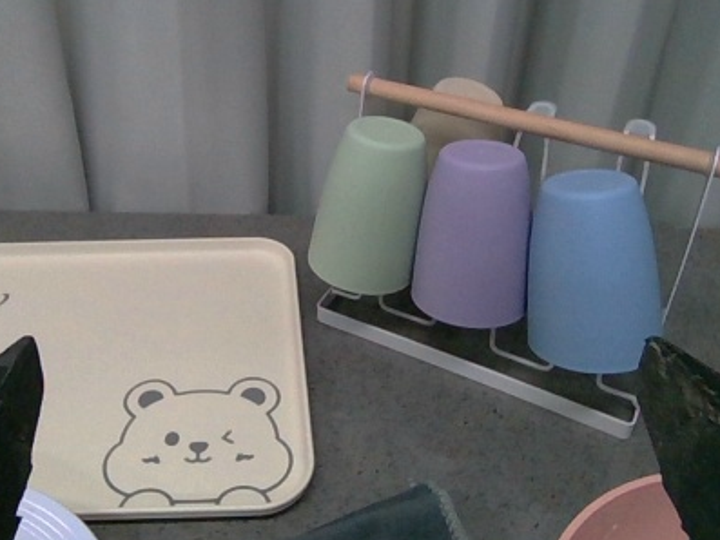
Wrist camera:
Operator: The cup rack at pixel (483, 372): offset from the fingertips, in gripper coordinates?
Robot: Right 0.143 meters / down 0.291 meters / forward 0.298 meters.
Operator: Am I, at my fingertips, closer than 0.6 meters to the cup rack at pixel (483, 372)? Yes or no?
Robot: Yes.
